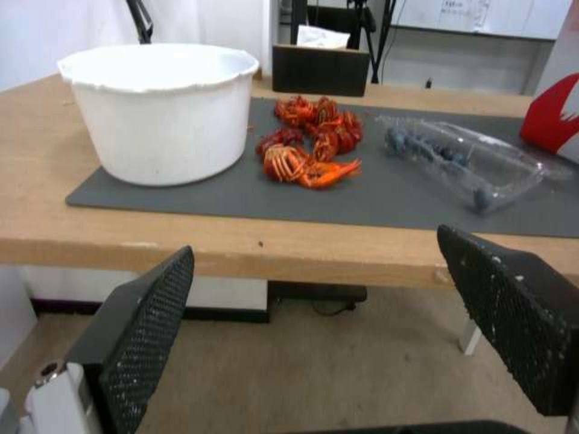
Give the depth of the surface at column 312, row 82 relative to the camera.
69.8 centimeters.

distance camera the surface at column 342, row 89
71.2 centimeters.

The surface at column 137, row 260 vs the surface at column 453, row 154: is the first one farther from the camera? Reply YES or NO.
NO.

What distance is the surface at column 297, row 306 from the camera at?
130.2 centimeters.

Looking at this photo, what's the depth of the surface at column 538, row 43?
277.1 centimeters.

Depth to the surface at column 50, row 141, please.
43.0 centimeters.

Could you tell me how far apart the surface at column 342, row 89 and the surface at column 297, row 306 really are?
79.8 centimeters.

